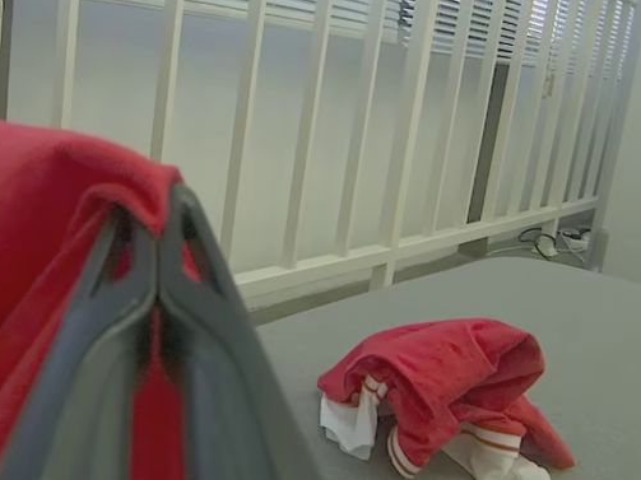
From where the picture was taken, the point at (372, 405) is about 55.5 centimeters away.
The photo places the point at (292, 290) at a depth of 137.2 centimeters.
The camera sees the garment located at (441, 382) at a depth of 51.4 centimeters.
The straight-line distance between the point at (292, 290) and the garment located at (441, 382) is 87.0 centimeters.
